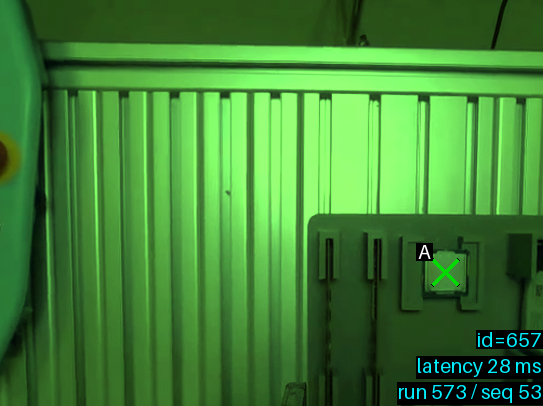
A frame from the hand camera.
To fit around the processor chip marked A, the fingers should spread three centimetres.
